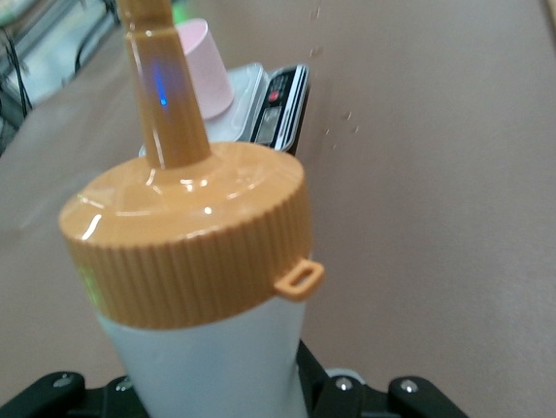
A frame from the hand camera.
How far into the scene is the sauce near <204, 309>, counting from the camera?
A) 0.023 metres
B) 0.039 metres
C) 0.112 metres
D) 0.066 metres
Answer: D
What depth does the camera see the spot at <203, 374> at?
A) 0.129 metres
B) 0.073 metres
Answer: B
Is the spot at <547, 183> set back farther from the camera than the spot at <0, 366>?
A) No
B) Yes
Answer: A
